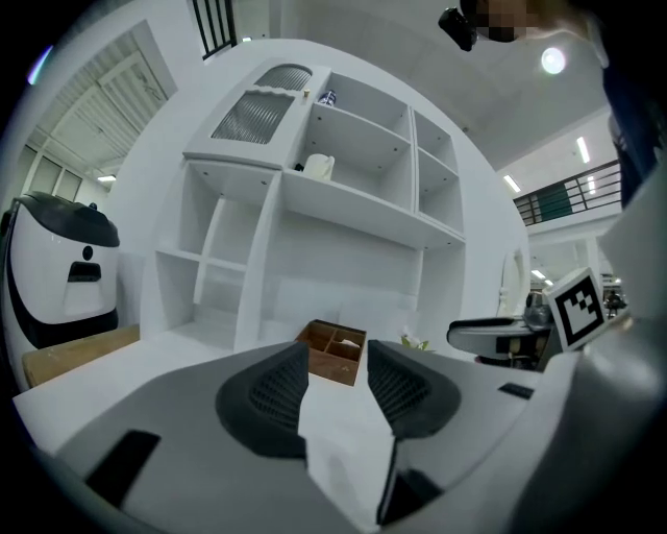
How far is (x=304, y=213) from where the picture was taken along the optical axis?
582mm

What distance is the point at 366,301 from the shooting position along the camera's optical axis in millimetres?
667

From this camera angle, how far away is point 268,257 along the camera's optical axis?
452mm

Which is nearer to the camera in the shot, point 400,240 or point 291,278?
point 291,278

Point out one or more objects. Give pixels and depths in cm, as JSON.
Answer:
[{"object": "cup", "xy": [318, 166], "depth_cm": 39.0}]

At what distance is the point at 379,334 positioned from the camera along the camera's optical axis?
2.191ft

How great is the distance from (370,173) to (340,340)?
2.399 feet

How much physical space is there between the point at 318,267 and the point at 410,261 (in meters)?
0.452

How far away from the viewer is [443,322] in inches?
21.64

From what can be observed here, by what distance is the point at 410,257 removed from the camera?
737mm

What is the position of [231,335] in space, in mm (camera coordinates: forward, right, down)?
(448, -343, 233)

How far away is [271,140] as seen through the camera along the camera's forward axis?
32.9 centimetres

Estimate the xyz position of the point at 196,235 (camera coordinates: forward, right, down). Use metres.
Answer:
(0.412, -0.451, -0.101)

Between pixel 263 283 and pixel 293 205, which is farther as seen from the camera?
pixel 293 205

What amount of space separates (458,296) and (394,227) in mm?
366

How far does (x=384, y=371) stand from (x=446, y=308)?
0.649 meters

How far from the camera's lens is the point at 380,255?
701 mm
